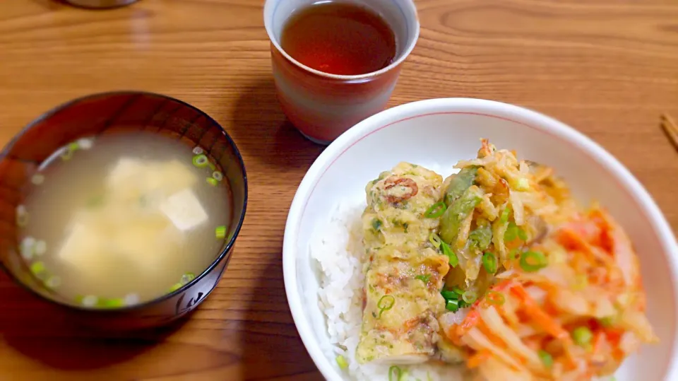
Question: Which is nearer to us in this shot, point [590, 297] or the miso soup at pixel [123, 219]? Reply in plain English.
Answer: Between point [590, 297] and the miso soup at pixel [123, 219], the one that comes first in depth is point [590, 297].

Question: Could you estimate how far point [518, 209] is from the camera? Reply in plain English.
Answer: Along the camera's viewing axis, point [518, 209] is 27.9 cm out.

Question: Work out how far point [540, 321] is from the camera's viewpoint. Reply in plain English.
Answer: The camera's distance to point [540, 321] comes out to 24.6 cm.

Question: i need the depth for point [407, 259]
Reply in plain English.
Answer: Along the camera's viewing axis, point [407, 259] is 28.2 cm out.

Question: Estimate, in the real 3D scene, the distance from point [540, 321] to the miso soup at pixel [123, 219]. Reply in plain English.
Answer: Point [540, 321] and the miso soup at pixel [123, 219] are 18.4 cm apart.

